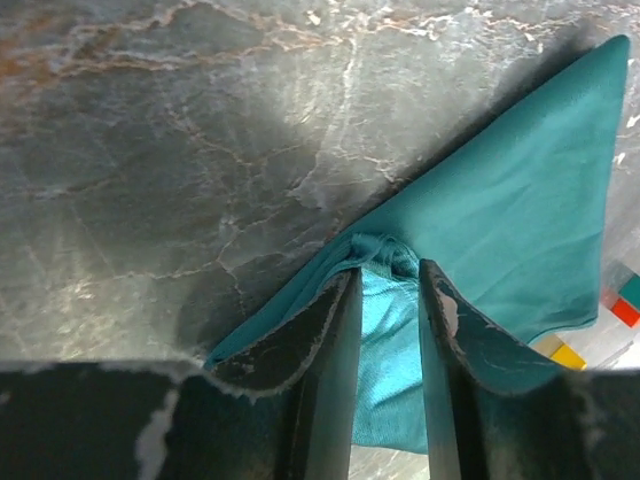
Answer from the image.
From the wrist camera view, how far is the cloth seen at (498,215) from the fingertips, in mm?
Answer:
approx. 57 millimetres
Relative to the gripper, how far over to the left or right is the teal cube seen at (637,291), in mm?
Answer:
right: 231 millimetres
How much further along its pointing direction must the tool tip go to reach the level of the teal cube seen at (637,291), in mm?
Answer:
approx. 150 millimetres
